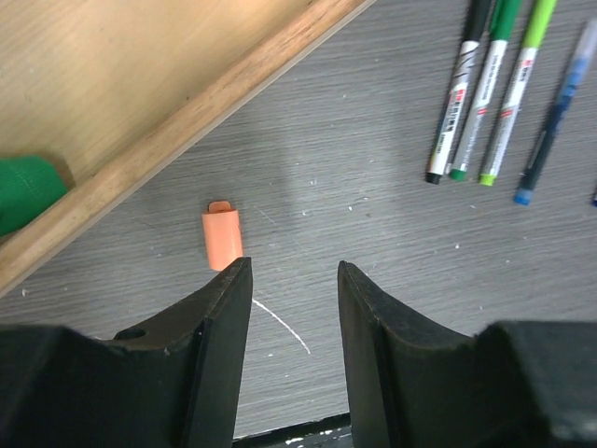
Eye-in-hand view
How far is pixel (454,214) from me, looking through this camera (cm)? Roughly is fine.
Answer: 28
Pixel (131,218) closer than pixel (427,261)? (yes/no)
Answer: yes
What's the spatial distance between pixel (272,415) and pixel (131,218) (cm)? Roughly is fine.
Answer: 19
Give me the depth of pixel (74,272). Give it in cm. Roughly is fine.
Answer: 25
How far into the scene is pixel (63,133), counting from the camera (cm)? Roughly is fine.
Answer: 22
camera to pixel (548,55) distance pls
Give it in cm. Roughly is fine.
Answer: 27
